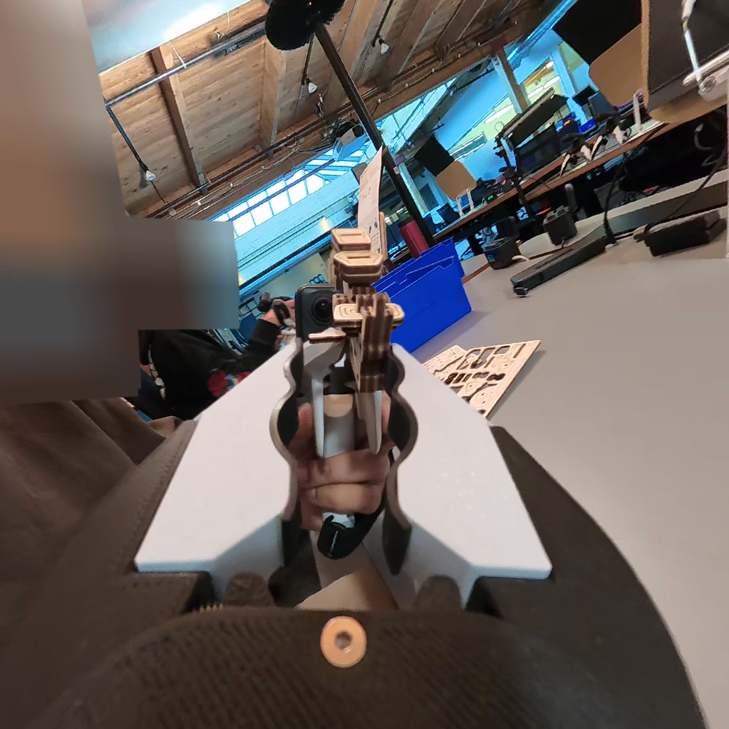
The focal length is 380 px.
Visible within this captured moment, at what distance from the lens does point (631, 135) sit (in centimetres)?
182.8

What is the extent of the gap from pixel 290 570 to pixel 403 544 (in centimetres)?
28.3

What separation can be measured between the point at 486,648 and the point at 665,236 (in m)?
0.546

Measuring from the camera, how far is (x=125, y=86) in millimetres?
3504

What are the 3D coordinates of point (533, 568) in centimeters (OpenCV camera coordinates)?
(2.8, 3.4, 6.3)

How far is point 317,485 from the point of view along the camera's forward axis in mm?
241

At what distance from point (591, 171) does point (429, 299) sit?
2028 mm

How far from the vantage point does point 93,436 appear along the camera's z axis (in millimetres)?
278

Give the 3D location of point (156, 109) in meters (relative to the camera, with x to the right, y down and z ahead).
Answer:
(-2.220, -2.682, 4.034)

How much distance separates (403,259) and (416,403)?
4.317 metres

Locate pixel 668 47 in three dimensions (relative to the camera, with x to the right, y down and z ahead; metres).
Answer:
(0.308, -0.322, 0.419)

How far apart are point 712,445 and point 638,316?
0.196 m

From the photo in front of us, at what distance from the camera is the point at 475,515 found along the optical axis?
2.80 inches

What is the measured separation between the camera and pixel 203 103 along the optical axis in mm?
4400

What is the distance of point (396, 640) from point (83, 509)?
0.275 metres

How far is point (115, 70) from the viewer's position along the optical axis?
3.305 meters

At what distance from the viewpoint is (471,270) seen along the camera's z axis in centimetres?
106.0

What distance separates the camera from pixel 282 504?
0.071 metres
